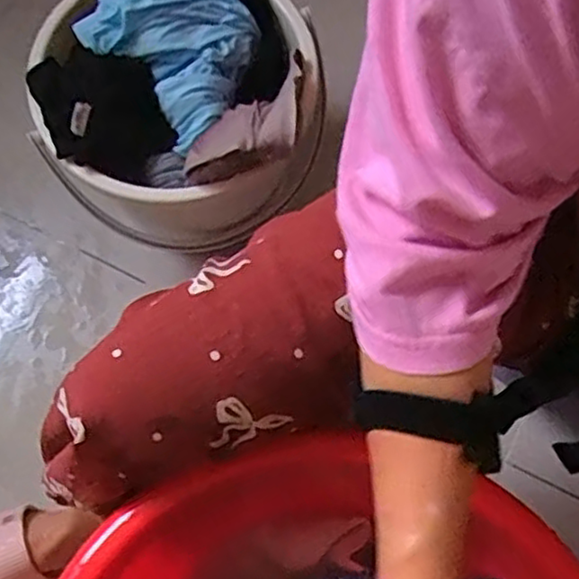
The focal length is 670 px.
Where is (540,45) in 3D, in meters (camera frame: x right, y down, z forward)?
(0.089, -0.086, 0.246)

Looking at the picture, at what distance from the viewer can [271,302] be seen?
0.38m

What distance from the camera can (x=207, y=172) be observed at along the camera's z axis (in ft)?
2.08

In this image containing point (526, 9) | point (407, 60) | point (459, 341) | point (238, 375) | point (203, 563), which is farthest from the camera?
point (203, 563)

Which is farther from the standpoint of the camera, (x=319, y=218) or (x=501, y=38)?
(x=319, y=218)

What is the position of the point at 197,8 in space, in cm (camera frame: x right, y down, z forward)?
(-8.5, -25.9, 64.5)

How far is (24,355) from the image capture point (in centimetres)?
83.2

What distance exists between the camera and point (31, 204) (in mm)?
883

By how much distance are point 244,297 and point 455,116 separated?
16.0 cm

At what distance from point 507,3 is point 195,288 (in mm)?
222

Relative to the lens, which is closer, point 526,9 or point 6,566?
point 526,9

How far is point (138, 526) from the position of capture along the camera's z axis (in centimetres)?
42.4

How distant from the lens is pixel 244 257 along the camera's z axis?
408 mm

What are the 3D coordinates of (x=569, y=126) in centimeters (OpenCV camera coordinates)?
(10.9, -6.3, 26.7)

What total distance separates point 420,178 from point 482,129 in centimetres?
3.3

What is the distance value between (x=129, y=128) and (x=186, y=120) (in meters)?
0.06

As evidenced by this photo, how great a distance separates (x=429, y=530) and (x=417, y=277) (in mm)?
122

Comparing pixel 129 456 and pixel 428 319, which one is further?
pixel 129 456

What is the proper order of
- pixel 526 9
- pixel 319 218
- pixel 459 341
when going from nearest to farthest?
pixel 526 9 → pixel 459 341 → pixel 319 218

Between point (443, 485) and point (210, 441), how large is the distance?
0.14m

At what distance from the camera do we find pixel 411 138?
0.971 ft

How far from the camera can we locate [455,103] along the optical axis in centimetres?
27.4

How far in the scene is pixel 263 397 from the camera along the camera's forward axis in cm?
38.3
